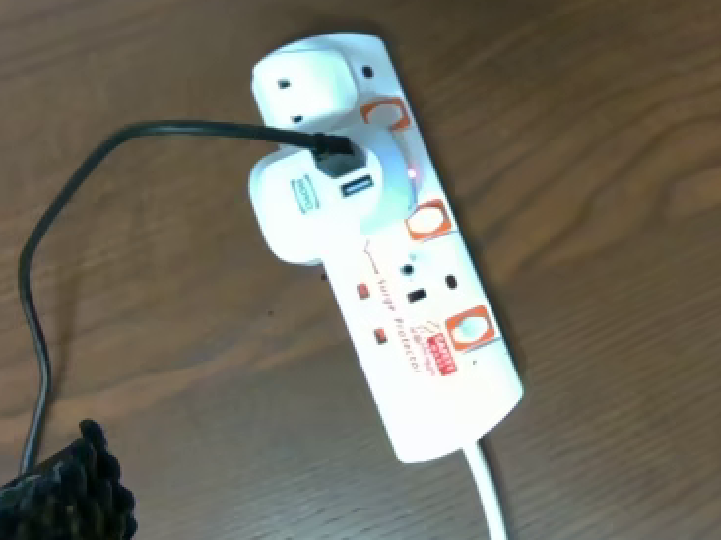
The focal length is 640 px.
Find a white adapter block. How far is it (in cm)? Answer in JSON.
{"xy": [355, 215], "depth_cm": 27.0}
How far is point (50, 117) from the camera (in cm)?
34.2
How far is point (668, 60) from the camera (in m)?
0.334
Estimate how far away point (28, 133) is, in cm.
34.2
